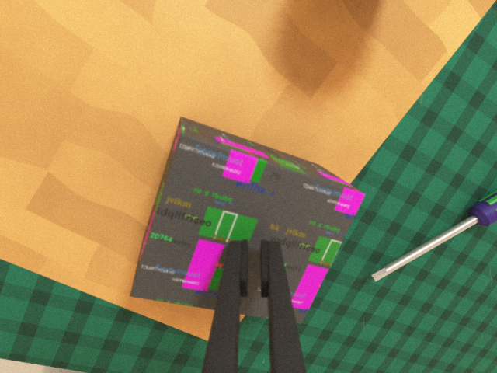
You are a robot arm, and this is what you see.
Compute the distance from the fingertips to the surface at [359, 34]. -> 122 millimeters
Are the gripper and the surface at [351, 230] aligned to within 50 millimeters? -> no
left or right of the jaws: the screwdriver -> right
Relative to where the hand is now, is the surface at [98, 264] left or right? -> left
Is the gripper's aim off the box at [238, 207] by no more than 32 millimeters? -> yes
